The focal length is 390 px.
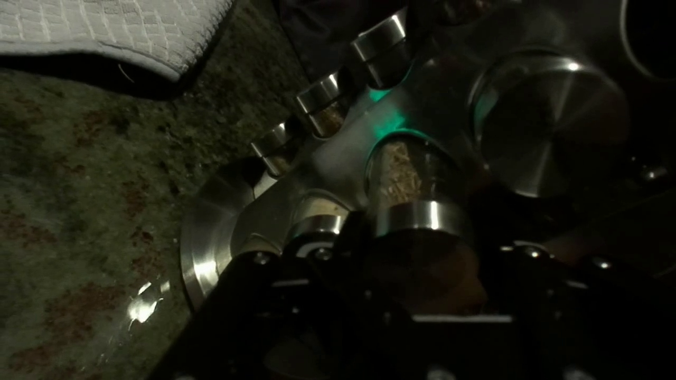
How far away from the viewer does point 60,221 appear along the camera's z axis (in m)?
0.23

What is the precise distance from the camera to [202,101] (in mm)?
362

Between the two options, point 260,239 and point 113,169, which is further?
point 113,169

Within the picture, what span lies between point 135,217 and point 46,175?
0.184ft

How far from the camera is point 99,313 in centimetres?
22.4

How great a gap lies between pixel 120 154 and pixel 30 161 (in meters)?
0.05

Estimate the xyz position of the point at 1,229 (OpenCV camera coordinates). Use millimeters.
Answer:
(-185, 21, 211)

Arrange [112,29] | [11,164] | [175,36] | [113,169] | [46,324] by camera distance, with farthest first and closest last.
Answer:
[175,36] > [112,29] > [113,169] > [11,164] > [46,324]

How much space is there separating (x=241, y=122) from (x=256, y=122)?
0.02m

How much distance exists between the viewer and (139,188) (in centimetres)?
27.7

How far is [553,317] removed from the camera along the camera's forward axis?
0.09 m

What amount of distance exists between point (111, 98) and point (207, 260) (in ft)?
0.49

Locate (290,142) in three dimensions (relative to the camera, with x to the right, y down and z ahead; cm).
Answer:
(-3.8, -3.7, 28.8)

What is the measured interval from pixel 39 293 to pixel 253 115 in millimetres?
246

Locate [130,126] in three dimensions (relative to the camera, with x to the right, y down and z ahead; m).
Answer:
(-0.161, -0.050, 0.296)

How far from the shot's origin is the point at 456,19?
0.21 meters

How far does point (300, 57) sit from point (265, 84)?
0.11 meters

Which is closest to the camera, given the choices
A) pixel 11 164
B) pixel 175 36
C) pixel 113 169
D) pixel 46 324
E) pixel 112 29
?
pixel 46 324

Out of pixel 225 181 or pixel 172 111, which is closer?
pixel 225 181

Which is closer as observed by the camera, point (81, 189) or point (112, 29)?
point (81, 189)

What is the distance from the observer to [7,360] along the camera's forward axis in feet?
0.62

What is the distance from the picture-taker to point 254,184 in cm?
31.8

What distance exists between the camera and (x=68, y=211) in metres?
0.24
